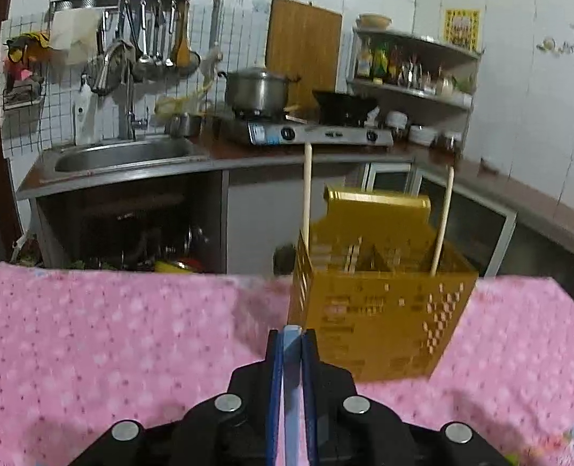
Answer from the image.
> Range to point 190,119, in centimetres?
Roughly 126.9 centimetres from the viewpoint.
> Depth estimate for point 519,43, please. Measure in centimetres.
I'd say 124.7 centimetres.
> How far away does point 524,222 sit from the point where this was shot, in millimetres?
I'd estimate 1009 millimetres.
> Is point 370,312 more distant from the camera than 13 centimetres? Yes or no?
Yes.
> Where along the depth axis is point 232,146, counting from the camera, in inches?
I'd estimate 44.1 inches.
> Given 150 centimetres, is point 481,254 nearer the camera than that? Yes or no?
Yes.
